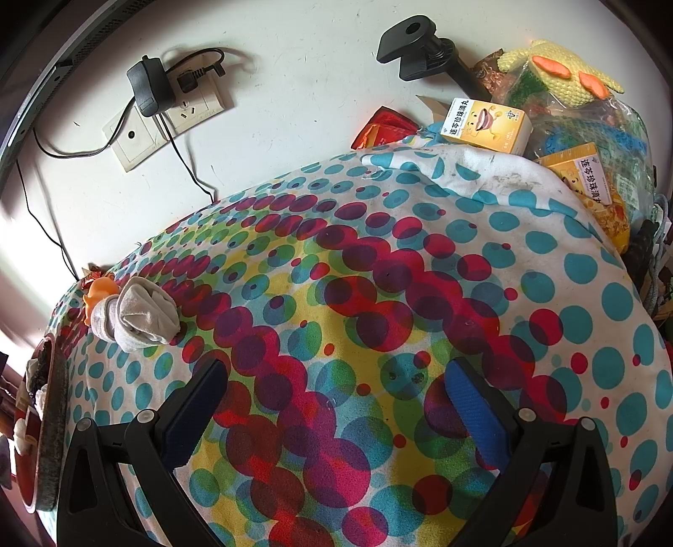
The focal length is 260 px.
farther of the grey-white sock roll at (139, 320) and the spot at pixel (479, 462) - the grey-white sock roll at (139, 320)
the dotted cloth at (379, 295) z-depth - 15.7cm
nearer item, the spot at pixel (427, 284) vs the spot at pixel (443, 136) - the spot at pixel (427, 284)
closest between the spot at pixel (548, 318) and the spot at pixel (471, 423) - the spot at pixel (471, 423)
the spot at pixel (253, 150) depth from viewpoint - 29.6cm
